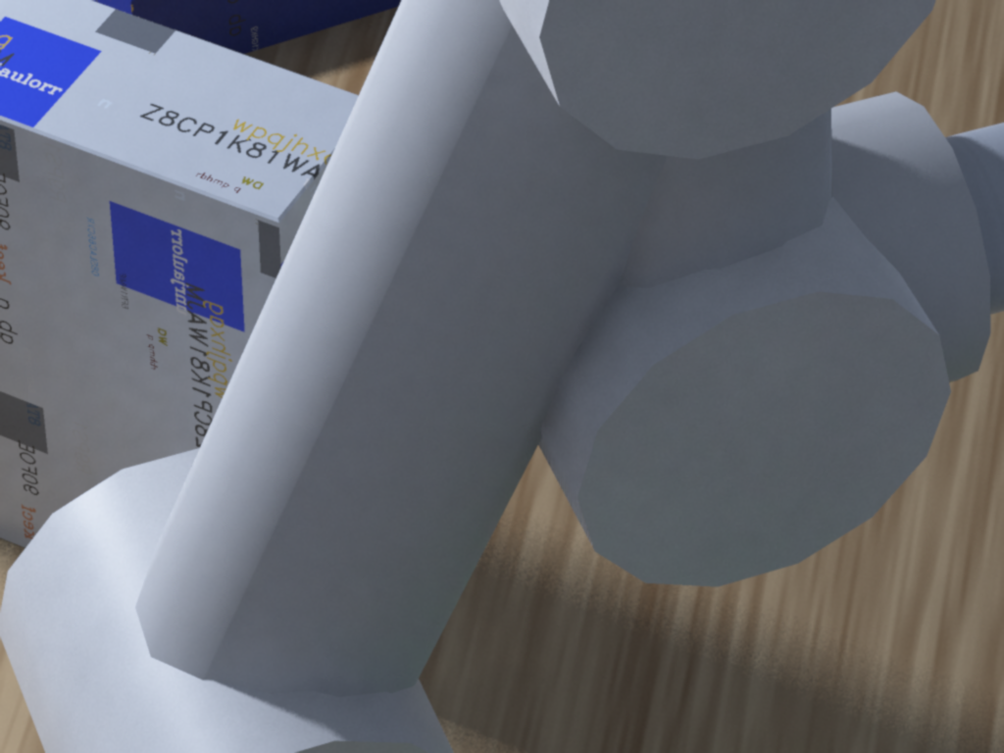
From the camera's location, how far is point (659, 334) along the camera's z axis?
3.302 feet

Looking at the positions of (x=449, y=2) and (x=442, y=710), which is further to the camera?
(x=442, y=710)

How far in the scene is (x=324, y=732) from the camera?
1.058 metres

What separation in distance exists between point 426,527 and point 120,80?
207 mm

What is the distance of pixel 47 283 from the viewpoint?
1.206 metres

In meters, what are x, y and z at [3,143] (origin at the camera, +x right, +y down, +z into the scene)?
(-0.142, -0.066, 1.173)

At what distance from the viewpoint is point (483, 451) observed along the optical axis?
3.369ft

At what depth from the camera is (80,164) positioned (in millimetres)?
1162

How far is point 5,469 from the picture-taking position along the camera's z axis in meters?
1.278

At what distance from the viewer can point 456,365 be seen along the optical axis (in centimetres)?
100.4

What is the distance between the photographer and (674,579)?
1063mm

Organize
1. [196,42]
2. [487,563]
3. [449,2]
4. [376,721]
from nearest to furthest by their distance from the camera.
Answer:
1. [449,2]
2. [376,721]
3. [196,42]
4. [487,563]

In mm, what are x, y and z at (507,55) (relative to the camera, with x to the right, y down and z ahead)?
(1, -74, 955)

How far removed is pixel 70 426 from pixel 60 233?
82 millimetres

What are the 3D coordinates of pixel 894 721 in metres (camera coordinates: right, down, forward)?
(0.120, 0.105, 1.256)

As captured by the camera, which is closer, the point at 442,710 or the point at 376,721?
the point at 376,721

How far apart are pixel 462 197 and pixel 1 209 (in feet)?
0.836

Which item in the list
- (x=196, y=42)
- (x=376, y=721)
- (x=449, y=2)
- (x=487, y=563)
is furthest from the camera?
(x=487, y=563)

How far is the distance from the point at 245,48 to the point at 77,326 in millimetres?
275

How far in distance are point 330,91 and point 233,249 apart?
56 millimetres

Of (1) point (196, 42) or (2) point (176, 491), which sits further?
(1) point (196, 42)

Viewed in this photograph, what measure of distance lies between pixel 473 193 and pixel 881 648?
1.144 feet

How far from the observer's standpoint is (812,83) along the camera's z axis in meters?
0.954
